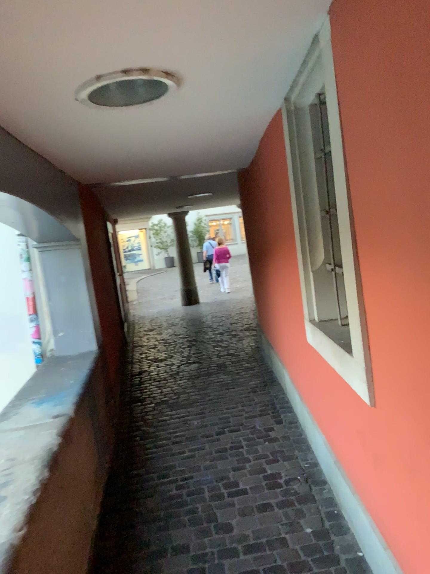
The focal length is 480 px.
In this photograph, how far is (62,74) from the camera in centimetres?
151

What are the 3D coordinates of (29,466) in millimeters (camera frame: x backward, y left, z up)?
(-1777, 687, -689)

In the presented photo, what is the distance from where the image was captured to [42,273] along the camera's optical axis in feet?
12.1

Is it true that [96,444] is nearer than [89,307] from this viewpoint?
Yes

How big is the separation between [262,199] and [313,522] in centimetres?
261

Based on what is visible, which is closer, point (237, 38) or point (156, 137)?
point (237, 38)

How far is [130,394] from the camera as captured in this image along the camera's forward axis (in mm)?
4418

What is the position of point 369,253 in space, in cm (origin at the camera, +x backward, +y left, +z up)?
(-140, -46, 8)

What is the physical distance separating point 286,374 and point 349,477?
5.75 feet

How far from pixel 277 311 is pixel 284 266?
0.59 m

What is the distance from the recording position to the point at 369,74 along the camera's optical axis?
3.82 feet

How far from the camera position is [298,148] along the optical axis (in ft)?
7.95

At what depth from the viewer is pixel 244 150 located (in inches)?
136

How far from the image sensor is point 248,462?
2.87 metres

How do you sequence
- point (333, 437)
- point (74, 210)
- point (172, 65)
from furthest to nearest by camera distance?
point (74, 210)
point (333, 437)
point (172, 65)

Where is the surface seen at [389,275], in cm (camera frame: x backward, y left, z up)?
(-126, -46, 1)

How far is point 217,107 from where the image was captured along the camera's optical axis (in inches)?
86.9

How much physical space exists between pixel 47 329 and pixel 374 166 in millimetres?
3227

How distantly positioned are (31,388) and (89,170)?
4.97 feet

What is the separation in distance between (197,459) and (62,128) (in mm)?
2070

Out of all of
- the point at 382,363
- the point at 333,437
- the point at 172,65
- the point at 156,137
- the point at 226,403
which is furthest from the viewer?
the point at 226,403

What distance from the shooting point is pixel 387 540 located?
154cm

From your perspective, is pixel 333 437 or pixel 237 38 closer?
pixel 237 38
